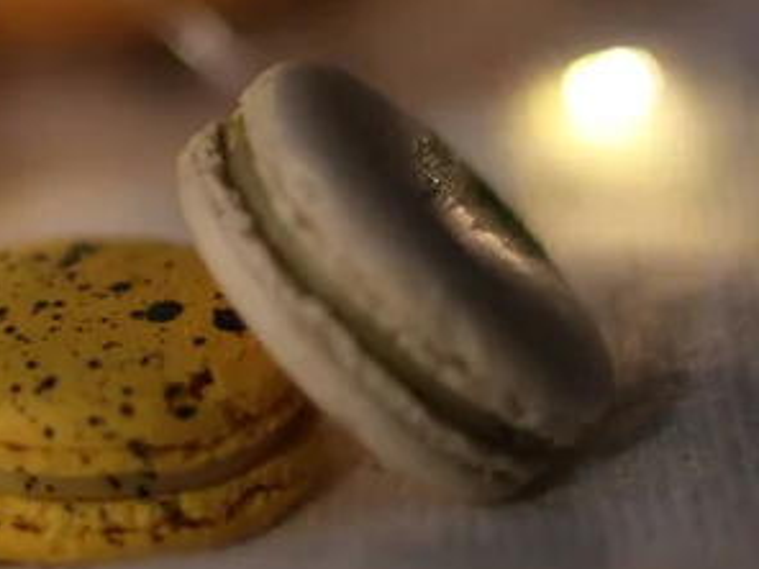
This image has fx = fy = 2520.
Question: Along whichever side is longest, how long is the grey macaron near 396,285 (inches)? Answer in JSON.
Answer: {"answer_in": 1.8}

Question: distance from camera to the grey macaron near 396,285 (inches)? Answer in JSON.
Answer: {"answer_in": 9.4}

